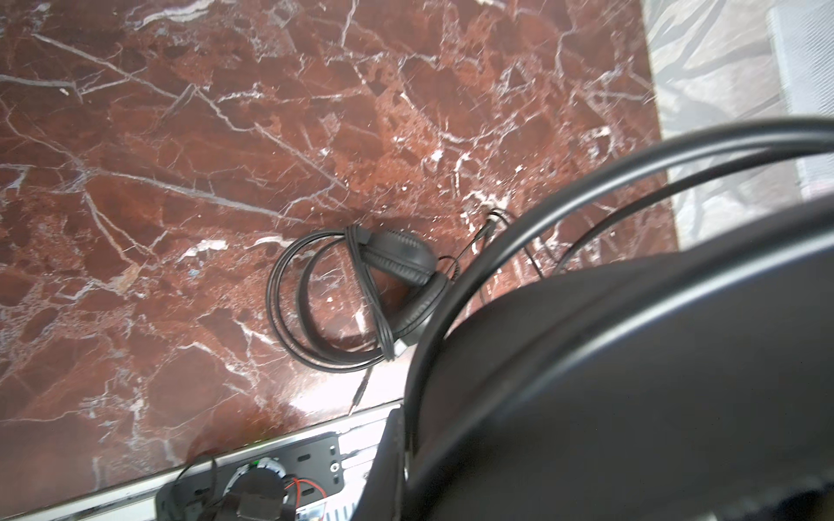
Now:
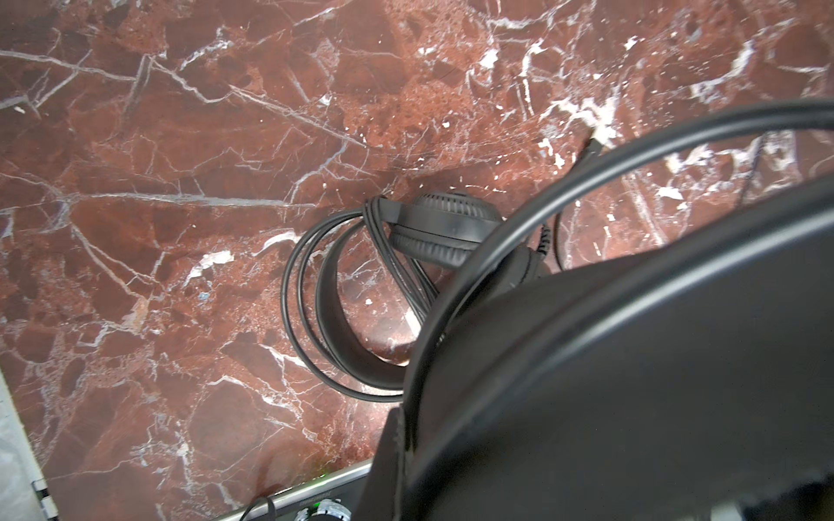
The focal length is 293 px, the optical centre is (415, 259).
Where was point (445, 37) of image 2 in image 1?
[411, 134]
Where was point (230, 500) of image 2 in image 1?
[172, 457]
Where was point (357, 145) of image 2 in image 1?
[341, 187]
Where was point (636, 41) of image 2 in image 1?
[521, 168]
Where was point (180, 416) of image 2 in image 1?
[143, 373]
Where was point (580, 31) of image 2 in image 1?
[491, 154]
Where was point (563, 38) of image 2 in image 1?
[481, 155]
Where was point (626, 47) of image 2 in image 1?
[515, 170]
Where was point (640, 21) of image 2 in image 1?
[525, 158]
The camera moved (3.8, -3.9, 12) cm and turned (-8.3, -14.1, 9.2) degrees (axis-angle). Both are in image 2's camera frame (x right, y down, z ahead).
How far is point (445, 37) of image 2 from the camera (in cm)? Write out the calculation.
Match in image 1: (411, 134)
Lens distortion: small, but non-square pixels can throw off triangulation
Depth ≈ 30.1 cm
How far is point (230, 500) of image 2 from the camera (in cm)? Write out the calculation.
Match in image 1: (172, 457)
Lens distortion: small, but non-square pixels can throw off triangulation
Depth ≈ 30.3 cm
